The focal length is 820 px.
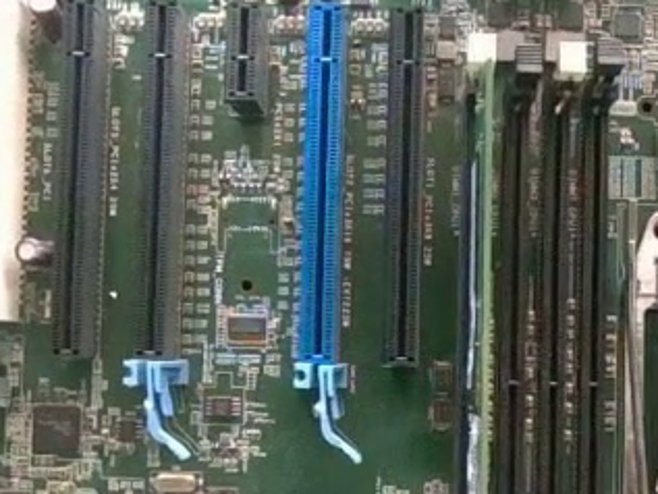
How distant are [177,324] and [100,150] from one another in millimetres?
48

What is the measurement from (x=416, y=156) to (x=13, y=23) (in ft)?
0.345

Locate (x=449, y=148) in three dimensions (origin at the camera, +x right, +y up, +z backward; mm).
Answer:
(31, 25, -215)

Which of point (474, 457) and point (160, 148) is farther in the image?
point (160, 148)

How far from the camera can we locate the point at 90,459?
0.213 metres

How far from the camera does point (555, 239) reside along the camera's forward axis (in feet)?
0.675

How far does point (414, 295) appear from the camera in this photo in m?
0.206

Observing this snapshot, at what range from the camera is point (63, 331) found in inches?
8.18

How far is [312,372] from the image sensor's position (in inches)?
7.79

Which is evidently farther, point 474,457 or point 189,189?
point 189,189

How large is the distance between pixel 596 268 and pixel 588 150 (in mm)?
31

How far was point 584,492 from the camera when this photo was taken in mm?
195

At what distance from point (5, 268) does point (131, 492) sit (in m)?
0.064

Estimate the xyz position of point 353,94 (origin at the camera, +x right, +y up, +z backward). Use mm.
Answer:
(7, 39, -219)

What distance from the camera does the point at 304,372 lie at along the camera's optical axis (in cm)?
20.0

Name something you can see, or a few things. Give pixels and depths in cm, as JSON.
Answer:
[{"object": "ram", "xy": [474, 353], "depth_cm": 18.8}]

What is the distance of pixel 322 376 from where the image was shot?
0.195 meters
